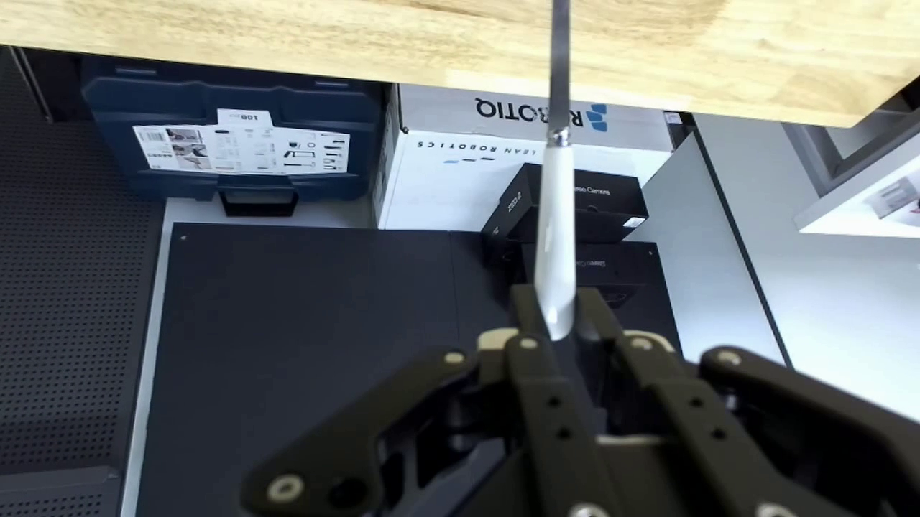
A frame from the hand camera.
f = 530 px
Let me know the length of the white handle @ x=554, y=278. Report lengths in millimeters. 59mm.
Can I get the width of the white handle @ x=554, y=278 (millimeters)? 11mm.
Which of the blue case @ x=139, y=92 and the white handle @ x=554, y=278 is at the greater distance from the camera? The blue case.
